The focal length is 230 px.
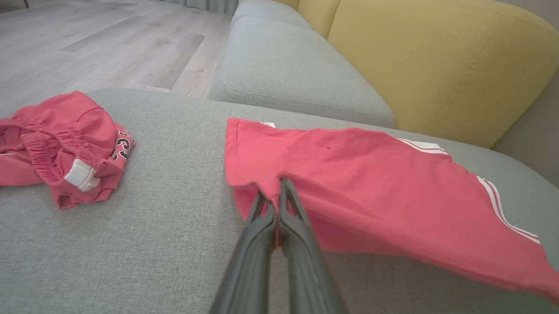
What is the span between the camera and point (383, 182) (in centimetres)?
32.7

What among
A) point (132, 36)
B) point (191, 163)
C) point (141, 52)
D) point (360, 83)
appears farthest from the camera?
point (132, 36)

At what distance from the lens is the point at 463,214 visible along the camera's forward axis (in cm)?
29.8

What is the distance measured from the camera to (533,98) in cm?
63.0

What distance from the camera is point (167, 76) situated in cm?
133.2

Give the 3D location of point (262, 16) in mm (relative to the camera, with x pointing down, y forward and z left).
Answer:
(-865, 1443, 105)

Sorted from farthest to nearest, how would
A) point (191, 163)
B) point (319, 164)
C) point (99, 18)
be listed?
point (99, 18) > point (319, 164) > point (191, 163)

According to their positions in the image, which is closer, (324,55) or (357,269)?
(357,269)

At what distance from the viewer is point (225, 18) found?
3.008 metres

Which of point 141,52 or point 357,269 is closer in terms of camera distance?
point 357,269

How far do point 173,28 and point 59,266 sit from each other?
248.2cm

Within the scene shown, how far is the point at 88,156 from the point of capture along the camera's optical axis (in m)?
0.209

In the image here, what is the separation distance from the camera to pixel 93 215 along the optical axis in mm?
215

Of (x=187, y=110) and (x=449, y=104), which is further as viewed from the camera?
(x=449, y=104)

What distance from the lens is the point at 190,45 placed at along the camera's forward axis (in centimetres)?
186.8

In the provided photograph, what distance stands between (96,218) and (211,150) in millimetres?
152

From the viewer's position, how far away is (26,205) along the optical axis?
0.209 m

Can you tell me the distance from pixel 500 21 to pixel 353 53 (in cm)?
65.2

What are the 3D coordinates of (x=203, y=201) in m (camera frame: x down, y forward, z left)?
(0.049, 0.253, 0.084)

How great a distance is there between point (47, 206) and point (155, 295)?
0.146m

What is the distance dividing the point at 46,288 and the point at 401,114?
869 mm

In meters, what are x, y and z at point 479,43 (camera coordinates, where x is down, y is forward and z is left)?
(-0.282, 0.564, -0.492)

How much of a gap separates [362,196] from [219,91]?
0.489 m
